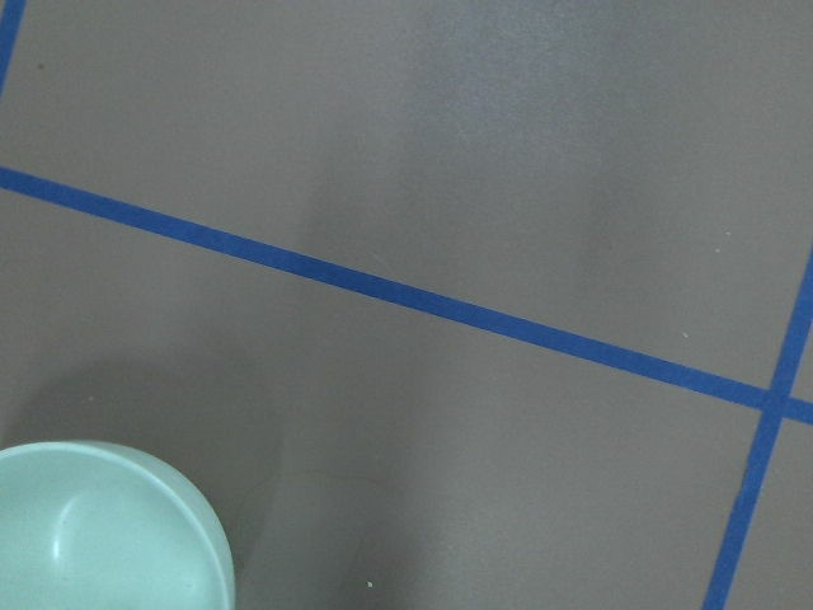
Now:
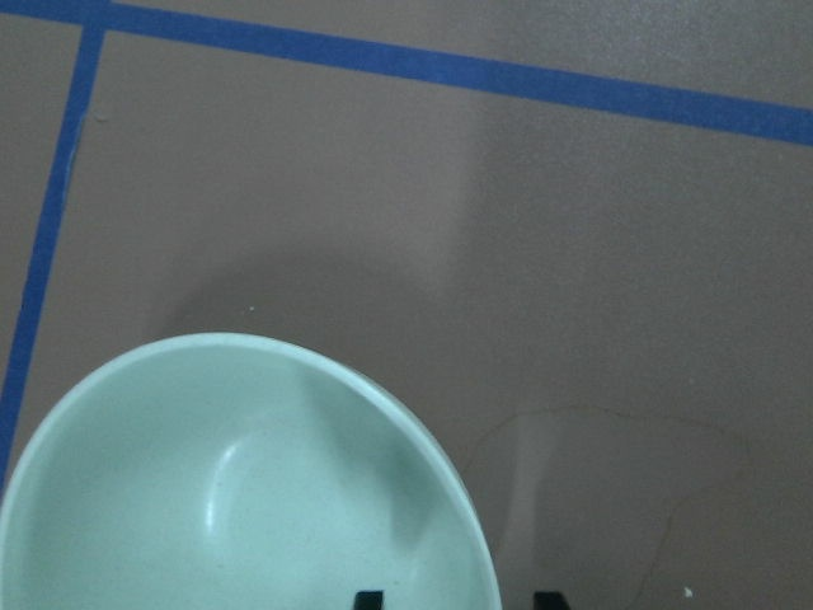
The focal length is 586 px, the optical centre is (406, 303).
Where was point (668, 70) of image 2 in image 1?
[373, 262]
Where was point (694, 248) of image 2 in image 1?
[383, 374]
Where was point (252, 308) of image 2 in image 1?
[91, 398]
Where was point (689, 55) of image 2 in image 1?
[385, 254]
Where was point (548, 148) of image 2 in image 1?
[298, 304]
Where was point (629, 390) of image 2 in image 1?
[341, 461]
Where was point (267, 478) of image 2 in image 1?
[99, 519]
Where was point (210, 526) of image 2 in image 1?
[56, 553]
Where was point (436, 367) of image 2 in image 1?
[221, 444]
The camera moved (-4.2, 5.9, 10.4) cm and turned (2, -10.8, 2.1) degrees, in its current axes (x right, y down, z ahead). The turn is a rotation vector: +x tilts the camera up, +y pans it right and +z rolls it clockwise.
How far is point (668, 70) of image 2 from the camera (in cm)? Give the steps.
In image 1: (373, 262)
Lens distortion: small
Corrected for the turn = (373, 262) rotated by (-2, 10.8, -2.1) degrees = (483, 282)
Parallax in y = 282 − 70 = 212 px
Pixels from centre = 282 − 303 = -21 px
Depth = (focal length × move down − pixels from centre × move ahead) ÷ parallax = (586 × 5.9 − (-21) × 10.4) ÷ 212 = (3457.4 − (-218.4)) ÷ 212 = 3675.8 ÷ 212 = 17.3 cm
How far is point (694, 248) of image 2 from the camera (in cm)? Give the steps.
In image 1: (383, 374)
Lens distortion: small
Corrected for the turn = (383, 374) rotated by (-2, 10.8, -2.1) degrees = (497, 395)
Parallax in x = 497 − 694 = -197 px
Pixels from centre = 497 − 406 = 91 px
Depth = (focal length × move right − pixels from centre × move ahead) ÷ parallax = (586 × (-4.2) − 91 × 10.4) ÷ (-197) = (-2461.2 − 946.4) ÷ (-197) = -3407.6 ÷ (-197) = 17.3 cm
